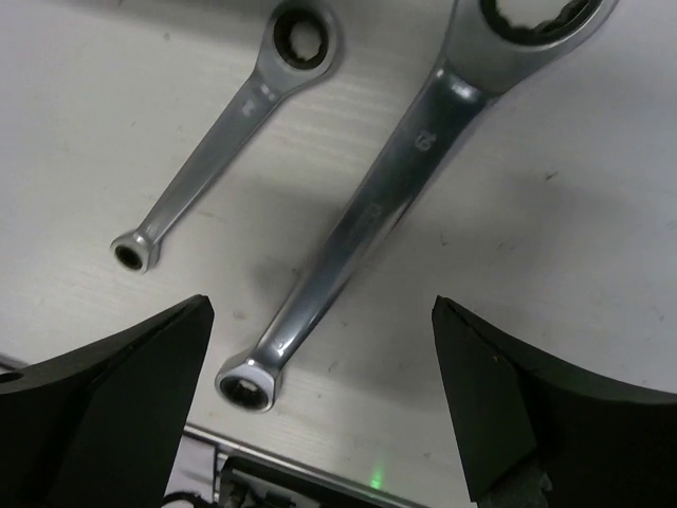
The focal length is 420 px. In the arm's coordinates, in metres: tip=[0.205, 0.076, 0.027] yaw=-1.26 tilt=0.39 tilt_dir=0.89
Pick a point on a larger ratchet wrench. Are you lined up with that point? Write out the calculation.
Larger ratchet wrench: pixel (391, 201)
Going straight down, the gripper lands at: (332, 280)
Error right in the picture ≈ 0.021 m
Error up in the picture ≈ 0.036 m
Picture right, in the arm's axes = (cos(yaw), sin(yaw)) = (cos(-1.26), sin(-1.26)) = (0.306, -0.952)
Picture up, in the arm's axes = (-sin(yaw), cos(yaw)) = (0.952, 0.306)
Move = error right · picture right + error up · picture up = 0.021 · (0.306, -0.952) + 0.036 · (0.952, 0.306) = (0.041, -0.009) m
Target = tip + move = (0.205, 0.076) + (0.041, -0.009) = (0.246, 0.067) m
Length of the move = √(0.041² + (-0.009)²) = 0.042 m
Lined up (within 0.02 m)? 0.042 ≥ 0.02, so no
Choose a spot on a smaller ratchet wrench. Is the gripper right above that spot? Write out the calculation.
Smaller ratchet wrench: pixel (222, 138)
Going straight down, the gripper lands at: (332, 280)
Error right in the picture ≈ -0.039 m
Error up in the picture ≈ 0.052 m
Picture right, in the arm's axes = (cos(yaw), sin(yaw)) = (cos(-1.26), sin(-1.26)) = (0.306, -0.952)
Picture up, in the arm's axes = (-sin(yaw), cos(yaw)) = (0.952, 0.306)
Move = error right · picture right + error up · picture up = -0.039 · (0.306, -0.952) + 0.052 · (0.952, 0.306) = (0.038, 0.053) m
Target = tip + move = (0.205, 0.076) + (0.038, 0.053) = (0.243, 0.129) m
Length of the move = √(0.038² + 0.053²) = 0.065 m
Lined up (within 0.02 m)? 0.065 ≥ 0.02, so no
